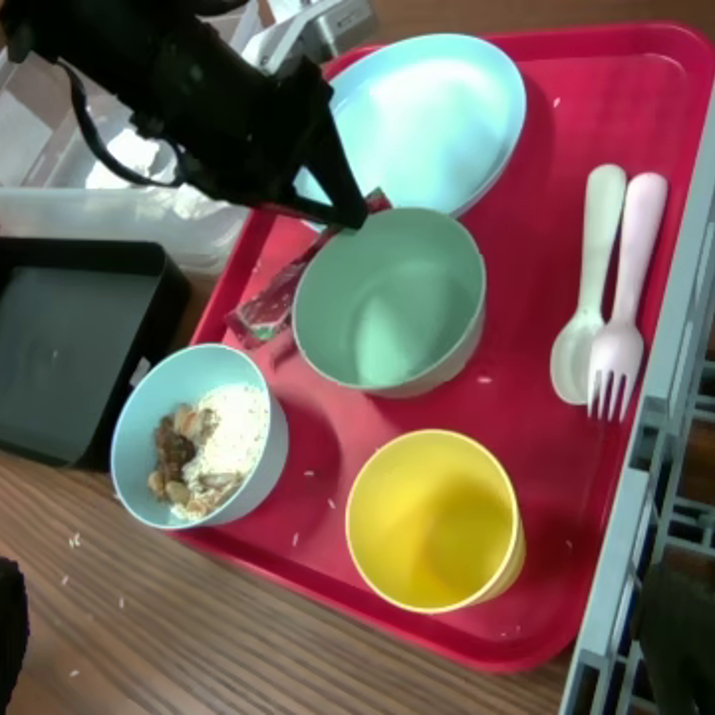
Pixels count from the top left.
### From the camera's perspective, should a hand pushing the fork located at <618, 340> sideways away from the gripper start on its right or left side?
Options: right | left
left

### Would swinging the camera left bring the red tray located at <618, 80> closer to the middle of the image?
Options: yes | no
no

